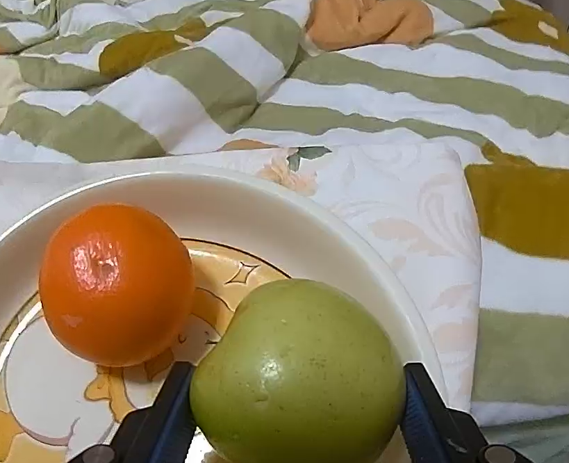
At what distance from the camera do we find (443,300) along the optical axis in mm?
159

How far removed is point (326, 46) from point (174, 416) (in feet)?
2.06

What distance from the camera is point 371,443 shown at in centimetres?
8.9

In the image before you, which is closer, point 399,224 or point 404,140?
point 399,224

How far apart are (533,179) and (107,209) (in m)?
0.36

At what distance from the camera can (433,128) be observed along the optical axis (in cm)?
46.6

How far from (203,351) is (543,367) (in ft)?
0.88

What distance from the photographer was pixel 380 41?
630 millimetres

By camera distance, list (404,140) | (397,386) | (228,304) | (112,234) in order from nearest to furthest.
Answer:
(397,386)
(112,234)
(228,304)
(404,140)

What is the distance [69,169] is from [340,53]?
0.49m

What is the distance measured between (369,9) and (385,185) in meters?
0.57

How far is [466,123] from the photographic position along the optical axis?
1.630 ft

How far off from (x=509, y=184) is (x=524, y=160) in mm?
147

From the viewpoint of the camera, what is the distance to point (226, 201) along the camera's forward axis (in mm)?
171

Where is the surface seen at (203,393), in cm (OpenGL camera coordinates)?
(-2.0, -3.9, -9.6)

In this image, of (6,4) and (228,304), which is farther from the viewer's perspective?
(6,4)

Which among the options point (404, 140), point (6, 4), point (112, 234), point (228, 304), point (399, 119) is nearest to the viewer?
point (112, 234)

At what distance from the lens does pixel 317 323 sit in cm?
9.5

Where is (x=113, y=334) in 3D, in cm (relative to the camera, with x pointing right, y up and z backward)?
(-5.5, -3.2, -12.7)

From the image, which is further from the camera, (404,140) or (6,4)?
(6,4)

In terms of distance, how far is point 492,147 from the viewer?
44.9 centimetres

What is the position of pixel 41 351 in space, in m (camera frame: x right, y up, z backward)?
(-0.104, -0.049, -0.156)

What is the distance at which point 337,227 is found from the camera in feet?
0.50
